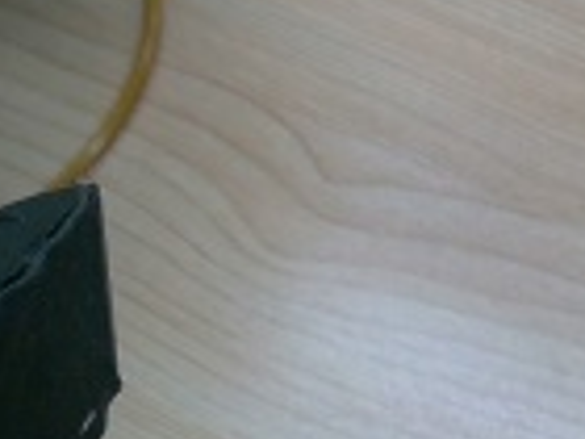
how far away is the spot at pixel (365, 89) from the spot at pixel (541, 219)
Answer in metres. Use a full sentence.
Taking depth into account, the spot at pixel (541, 219) and the spot at pixel (365, 89) are 0.064 m apart.
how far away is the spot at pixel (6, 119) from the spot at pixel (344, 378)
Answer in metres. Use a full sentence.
Taking depth into account, the spot at pixel (344, 378) and the spot at pixel (6, 119) are 0.131 m apart.
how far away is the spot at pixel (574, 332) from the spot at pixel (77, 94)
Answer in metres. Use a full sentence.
Taking depth into account, the spot at pixel (77, 94) and the spot at pixel (574, 332) are 0.160 m apart.
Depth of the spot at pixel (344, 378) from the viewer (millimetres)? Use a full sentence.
From where the picture was taken, the spot at pixel (344, 378) is about 229 mm away.
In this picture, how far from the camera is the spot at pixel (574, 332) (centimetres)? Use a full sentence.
From where the picture was taken, the spot at pixel (574, 332) is about 22.2 cm away.
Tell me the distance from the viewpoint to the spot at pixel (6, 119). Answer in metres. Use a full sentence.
The distance between the lens and the spot at pixel (6, 119) is 0.281 m.
